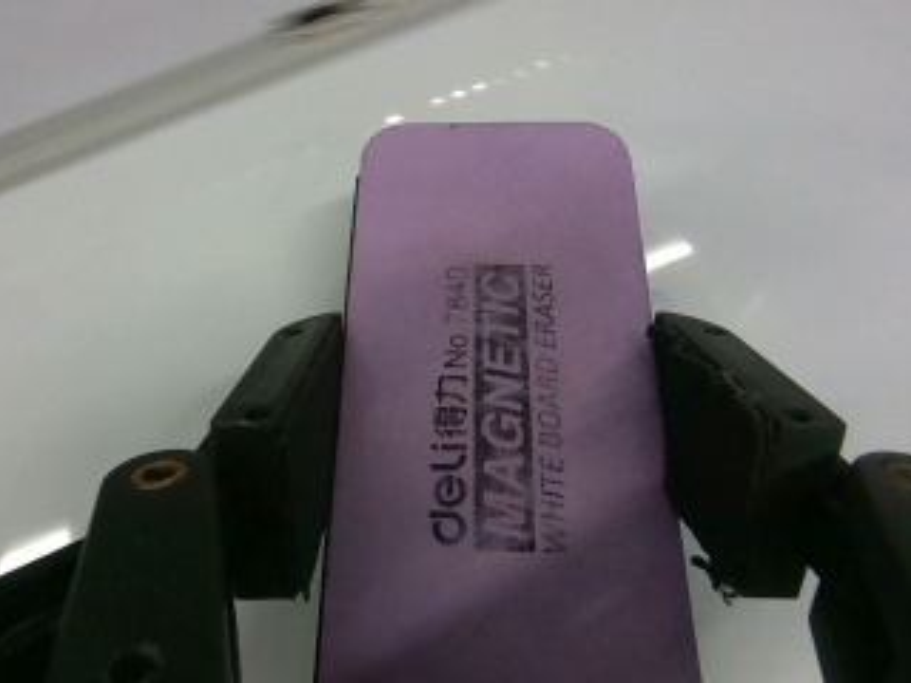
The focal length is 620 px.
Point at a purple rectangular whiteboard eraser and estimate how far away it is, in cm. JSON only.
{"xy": [508, 564], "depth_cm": 7.8}
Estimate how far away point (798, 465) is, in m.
0.066
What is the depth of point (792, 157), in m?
0.148
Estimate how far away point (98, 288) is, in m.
0.141
